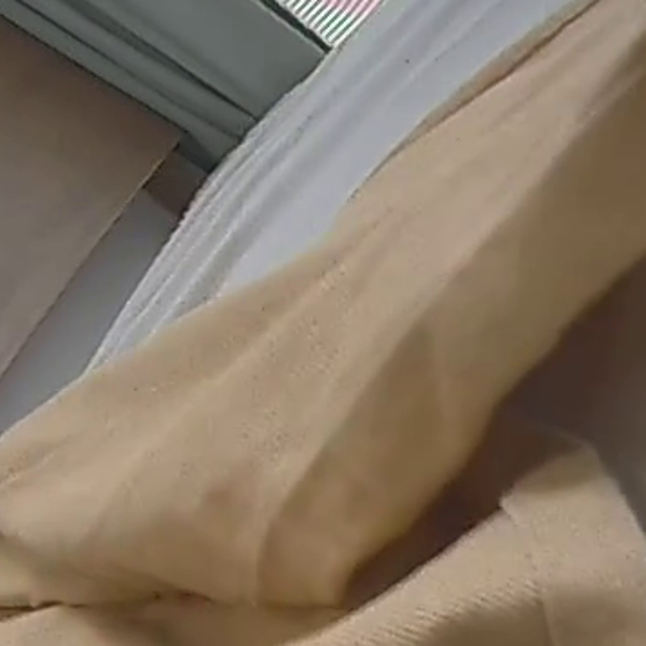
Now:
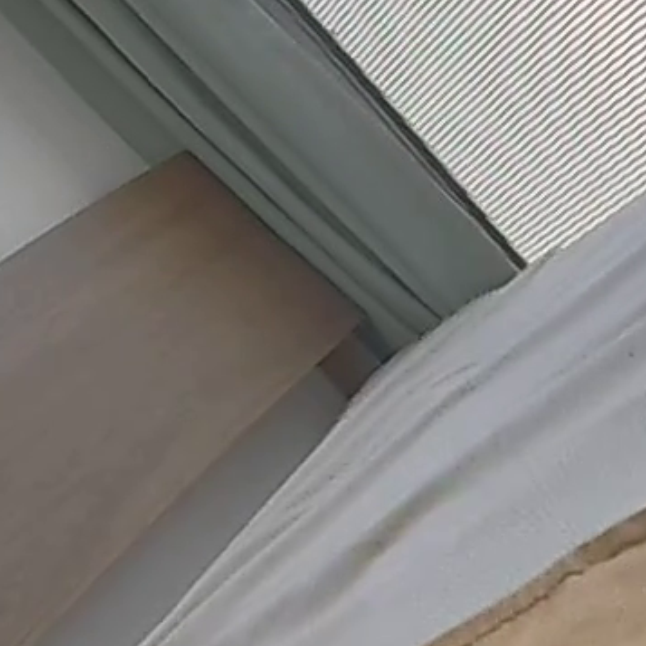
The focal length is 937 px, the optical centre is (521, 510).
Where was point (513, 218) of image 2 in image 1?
[316, 7]
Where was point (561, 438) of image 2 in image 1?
[352, 142]
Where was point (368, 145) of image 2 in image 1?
out of view
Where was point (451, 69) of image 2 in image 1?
out of view
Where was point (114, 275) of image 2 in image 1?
out of view
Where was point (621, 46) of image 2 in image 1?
out of view
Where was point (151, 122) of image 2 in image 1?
out of view
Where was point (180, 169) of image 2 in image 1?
out of view
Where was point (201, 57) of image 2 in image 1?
out of view
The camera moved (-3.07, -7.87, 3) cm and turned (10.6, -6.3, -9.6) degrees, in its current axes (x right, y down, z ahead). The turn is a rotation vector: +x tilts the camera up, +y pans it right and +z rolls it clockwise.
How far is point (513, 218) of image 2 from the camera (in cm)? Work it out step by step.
Match in image 1: (316, 7)
Lens distortion: too large to triangulate
Depth ≈ 134.1 cm
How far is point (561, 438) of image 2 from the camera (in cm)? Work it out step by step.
Match in image 1: (352, 142)
Lens distortion: too large to triangulate
Depth ≈ 50.2 cm
